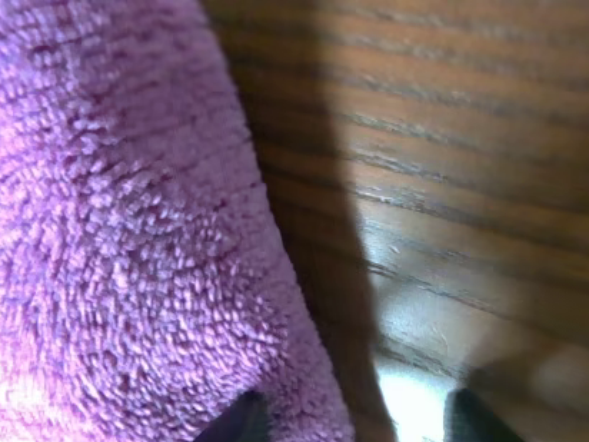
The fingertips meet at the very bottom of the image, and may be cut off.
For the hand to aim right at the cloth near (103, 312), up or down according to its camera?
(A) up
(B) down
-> (A)
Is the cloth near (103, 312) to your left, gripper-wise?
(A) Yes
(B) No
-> (A)
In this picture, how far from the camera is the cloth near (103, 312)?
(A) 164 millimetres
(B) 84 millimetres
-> (B)
